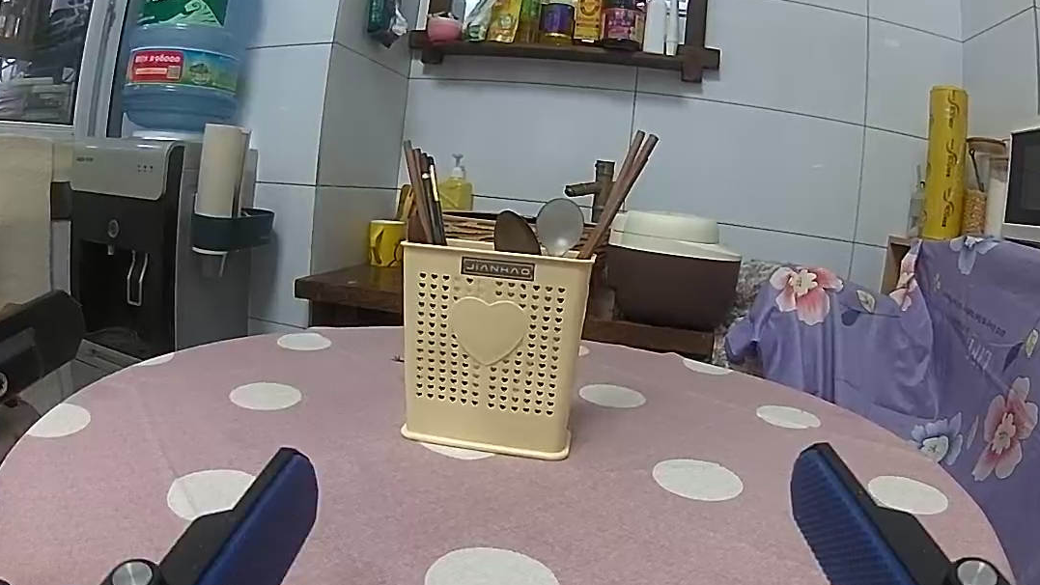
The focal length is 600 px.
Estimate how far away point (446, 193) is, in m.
1.433
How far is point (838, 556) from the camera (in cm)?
8.7
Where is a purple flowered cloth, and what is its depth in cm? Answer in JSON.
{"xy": [1039, 343], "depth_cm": 64.8}
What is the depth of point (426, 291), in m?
0.434
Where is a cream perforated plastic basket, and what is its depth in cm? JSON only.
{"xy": [492, 325], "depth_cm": 43.2}
